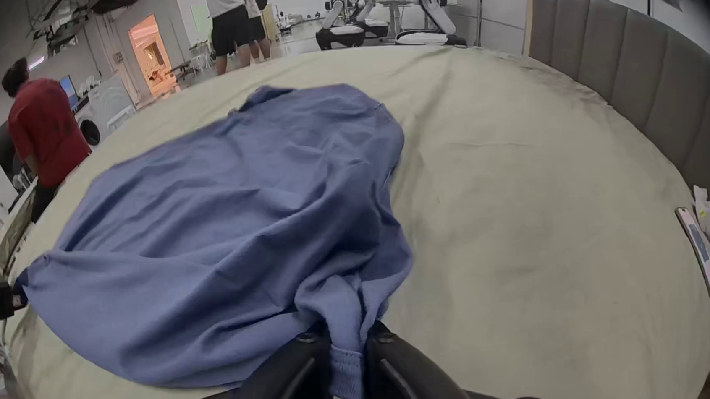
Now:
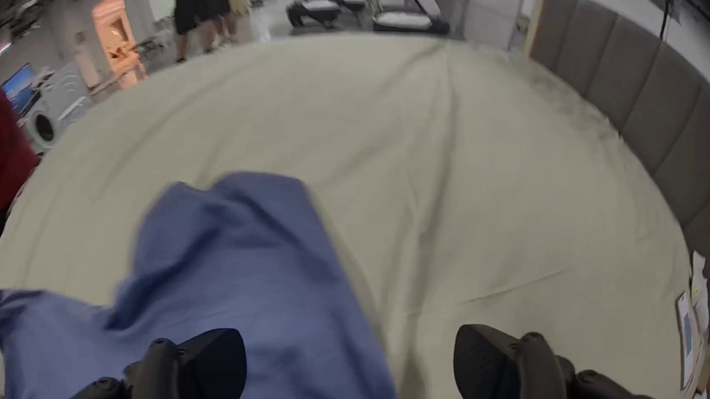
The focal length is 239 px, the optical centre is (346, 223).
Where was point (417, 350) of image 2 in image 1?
[415, 151]
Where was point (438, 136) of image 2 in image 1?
[432, 88]
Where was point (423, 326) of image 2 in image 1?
[418, 143]
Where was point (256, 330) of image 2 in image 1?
[317, 146]
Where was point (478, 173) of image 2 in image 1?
[458, 100]
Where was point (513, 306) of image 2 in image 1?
[482, 145]
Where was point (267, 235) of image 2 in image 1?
[325, 116]
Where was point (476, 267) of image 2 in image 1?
[453, 129]
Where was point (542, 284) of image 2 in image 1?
[506, 141]
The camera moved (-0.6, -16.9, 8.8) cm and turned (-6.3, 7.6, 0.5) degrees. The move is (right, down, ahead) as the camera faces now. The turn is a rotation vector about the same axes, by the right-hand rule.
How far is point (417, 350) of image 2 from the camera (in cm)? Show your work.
Match in image 1: (415, 151)
Lens distortion: too large to triangulate
Depth by eye: about 12.6 cm
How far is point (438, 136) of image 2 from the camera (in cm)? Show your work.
Match in image 1: (432, 88)
Lens distortion: too large to triangulate
Depth by eye: about 24.4 cm
